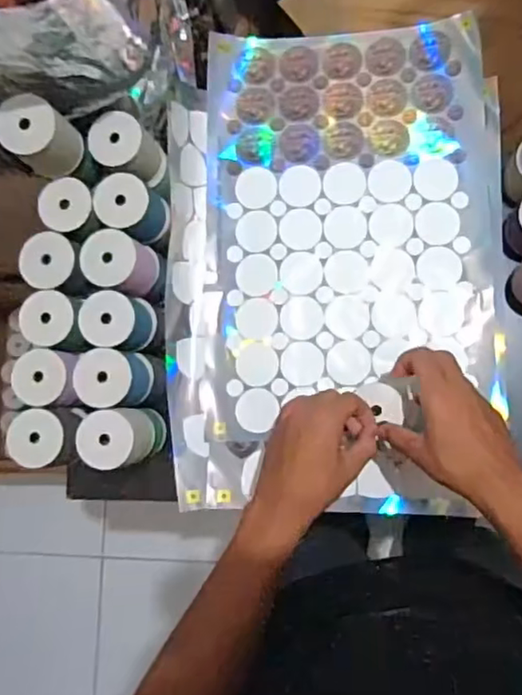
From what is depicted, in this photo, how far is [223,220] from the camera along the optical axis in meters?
0.698

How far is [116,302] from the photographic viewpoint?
58.6 centimetres

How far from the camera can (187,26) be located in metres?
0.648

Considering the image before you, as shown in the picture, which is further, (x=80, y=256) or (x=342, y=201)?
(x=342, y=201)

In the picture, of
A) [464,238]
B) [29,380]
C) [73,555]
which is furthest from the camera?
[73,555]

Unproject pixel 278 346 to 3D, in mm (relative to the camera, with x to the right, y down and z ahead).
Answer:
(21, -1, 673)

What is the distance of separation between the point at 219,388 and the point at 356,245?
0.743 feet

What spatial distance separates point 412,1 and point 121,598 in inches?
53.90

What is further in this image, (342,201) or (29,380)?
(342,201)

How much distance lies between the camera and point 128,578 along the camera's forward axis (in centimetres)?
145.8

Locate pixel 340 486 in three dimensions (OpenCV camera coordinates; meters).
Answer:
(0.071, 0.122, 0.517)

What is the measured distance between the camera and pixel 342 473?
1.704 ft

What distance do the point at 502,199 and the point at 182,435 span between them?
1.469 ft

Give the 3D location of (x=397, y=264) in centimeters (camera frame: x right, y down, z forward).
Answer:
(15.6, -9.4, 66.2)

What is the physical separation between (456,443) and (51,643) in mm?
1358

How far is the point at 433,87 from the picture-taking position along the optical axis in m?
0.676

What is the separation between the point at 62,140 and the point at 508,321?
49.5 cm

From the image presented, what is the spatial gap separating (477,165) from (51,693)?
153.7 centimetres

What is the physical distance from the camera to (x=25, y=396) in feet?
1.924

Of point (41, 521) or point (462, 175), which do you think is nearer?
point (462, 175)

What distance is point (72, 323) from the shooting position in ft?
1.961

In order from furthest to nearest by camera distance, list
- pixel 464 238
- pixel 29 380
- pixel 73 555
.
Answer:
1. pixel 73 555
2. pixel 464 238
3. pixel 29 380

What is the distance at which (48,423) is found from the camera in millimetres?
584
